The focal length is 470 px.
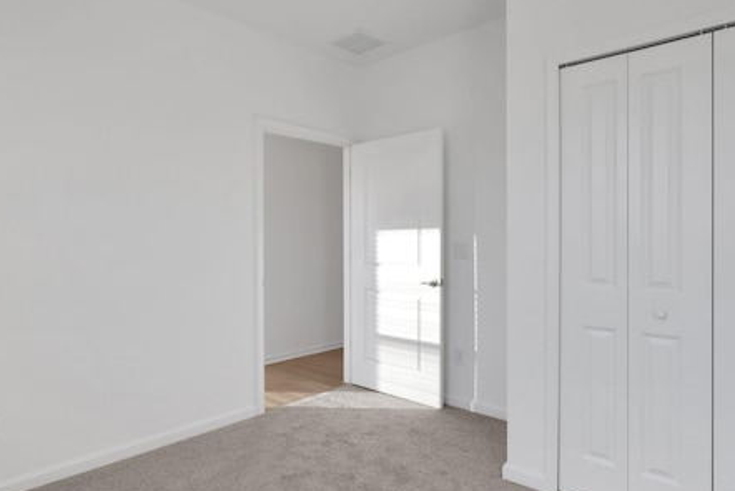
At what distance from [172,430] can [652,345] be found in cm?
289

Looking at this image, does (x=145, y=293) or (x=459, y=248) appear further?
(x=459, y=248)

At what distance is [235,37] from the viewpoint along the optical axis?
138 inches

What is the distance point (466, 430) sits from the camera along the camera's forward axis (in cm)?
318

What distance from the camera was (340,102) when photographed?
4.23 meters

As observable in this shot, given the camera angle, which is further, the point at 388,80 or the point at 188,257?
the point at 388,80

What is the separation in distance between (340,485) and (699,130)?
7.91ft

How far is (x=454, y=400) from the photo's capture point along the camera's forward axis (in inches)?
145

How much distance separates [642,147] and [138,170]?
2.84 meters

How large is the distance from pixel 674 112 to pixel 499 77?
5.27 feet

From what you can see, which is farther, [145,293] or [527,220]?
[145,293]

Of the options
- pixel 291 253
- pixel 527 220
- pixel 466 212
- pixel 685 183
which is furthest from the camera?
pixel 291 253

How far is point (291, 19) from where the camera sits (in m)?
3.47

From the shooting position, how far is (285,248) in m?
5.50

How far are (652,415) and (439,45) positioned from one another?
3005mm

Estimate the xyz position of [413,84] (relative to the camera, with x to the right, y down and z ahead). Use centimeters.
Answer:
(40, -136, 395)

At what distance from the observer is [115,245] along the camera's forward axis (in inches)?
117

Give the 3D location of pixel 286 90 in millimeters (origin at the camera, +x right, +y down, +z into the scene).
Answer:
(-629, -1236, 3841)

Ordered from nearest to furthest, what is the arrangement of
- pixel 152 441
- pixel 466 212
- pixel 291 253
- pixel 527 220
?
pixel 527 220, pixel 152 441, pixel 466 212, pixel 291 253

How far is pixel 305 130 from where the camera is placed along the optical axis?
3959 millimetres

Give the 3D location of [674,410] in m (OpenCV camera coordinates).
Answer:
(1.34, 0.72, 1.97)

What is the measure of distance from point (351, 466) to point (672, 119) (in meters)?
2.43

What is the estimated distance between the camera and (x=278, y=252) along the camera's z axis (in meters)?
5.44
